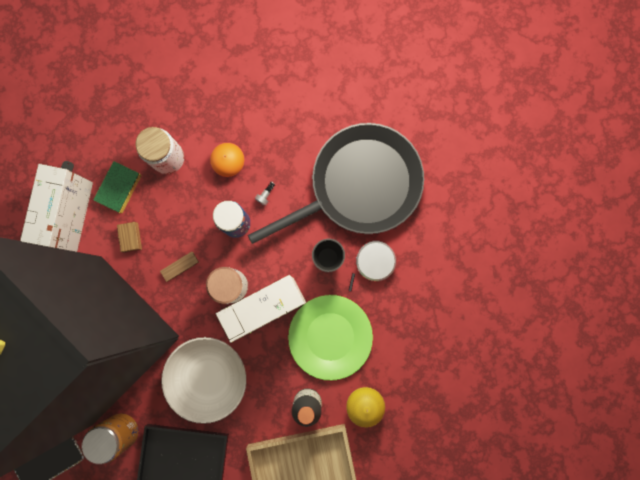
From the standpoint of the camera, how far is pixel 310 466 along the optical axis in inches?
57.21

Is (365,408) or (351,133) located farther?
(351,133)

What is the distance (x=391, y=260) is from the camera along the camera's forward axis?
1458 millimetres

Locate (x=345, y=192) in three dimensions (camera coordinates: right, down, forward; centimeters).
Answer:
(5.6, -10.5, 150.1)

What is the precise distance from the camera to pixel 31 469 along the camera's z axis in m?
1.447

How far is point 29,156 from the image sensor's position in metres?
1.512

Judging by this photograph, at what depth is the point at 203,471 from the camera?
1.452 meters

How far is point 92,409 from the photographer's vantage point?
126.7cm

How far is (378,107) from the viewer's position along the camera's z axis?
1522mm

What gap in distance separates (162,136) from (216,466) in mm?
703

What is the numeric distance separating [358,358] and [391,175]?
15.99 inches

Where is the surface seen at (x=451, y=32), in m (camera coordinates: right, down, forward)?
(0.297, -0.468, 1.536)

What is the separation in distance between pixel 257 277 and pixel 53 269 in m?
0.483

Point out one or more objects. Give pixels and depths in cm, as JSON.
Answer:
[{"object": "phone", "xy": [51, 462], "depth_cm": 144.9}, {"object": "pan", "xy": [362, 181], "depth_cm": 150.4}]

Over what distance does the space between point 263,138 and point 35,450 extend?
77.6 cm

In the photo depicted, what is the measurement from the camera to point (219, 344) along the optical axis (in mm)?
1440

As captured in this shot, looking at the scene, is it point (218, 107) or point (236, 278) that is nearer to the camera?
point (236, 278)
